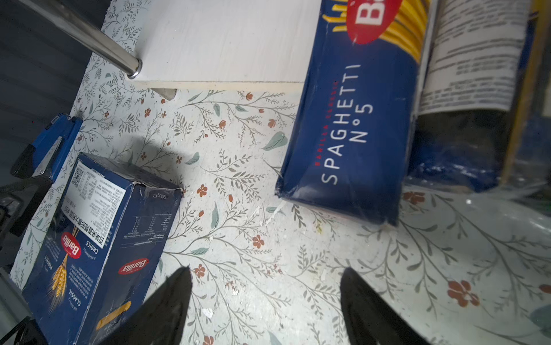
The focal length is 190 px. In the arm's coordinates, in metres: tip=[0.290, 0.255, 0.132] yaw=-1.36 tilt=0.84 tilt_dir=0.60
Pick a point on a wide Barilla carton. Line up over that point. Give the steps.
Wide Barilla carton: at (345, 163)
Where the gripper would land: (308, 252)
Offset right in the image ≈ 0.043 m
Offset up in the image ≈ 0.054 m
Image right, in the arm's axes = (cos(yaw), sin(yaw)) = (cos(-1.36), sin(-1.36)) = (0.209, -0.978)
Image up, in the arm's axes = (-sin(yaw), cos(yaw)) = (0.978, 0.209)
Move = offset right × image right + offset up × image up = 0.043 × (0.209, -0.978) + 0.054 × (0.978, 0.209) = (0.062, -0.031) m
Target = tip + move = (0.290, 0.255) + (0.062, -0.031) = (0.352, 0.224) m
Length of the move = √(0.062² + (-0.031)²) = 0.069 m
Lined up before the move (within 0.02 m)? 0.069 ≥ 0.02, so no
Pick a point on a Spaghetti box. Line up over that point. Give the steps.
Spaghetti box: at (85, 289)
Where the gripper would land: (308, 252)
Offset right in the image ≈ -0.238 m
Offset up in the image ≈ -0.038 m
Image right, in the arm's axes = (cos(yaw), sin(yaw)) = (cos(-1.36), sin(-1.36)) = (0.209, -0.978)
Image up, in the arm's axes = (-sin(yaw), cos(yaw)) = (0.978, 0.209)
Move = offset right × image right + offset up × image up = -0.238 × (0.209, -0.978) + (-0.038) × (0.978, 0.209) = (-0.087, 0.225) m
Target = tip + move = (0.290, 0.255) + (-0.087, 0.225) = (0.203, 0.480) m
Length of the move = √((-0.087)² + 0.225²) = 0.241 m
Lined up before the move (within 0.02 m)? 0.241 ≥ 0.02, so no
